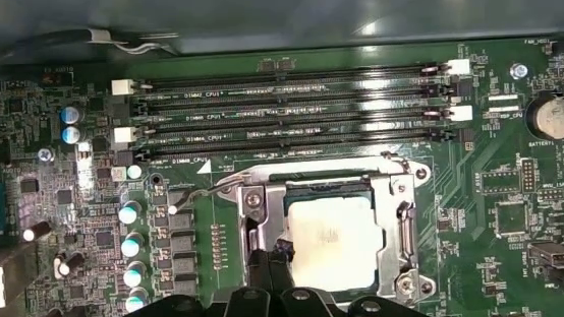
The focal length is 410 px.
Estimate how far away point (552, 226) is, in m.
0.200
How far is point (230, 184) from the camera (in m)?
0.187
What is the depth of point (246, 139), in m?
0.191
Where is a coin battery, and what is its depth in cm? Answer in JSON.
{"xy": [550, 116], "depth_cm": 19.3}
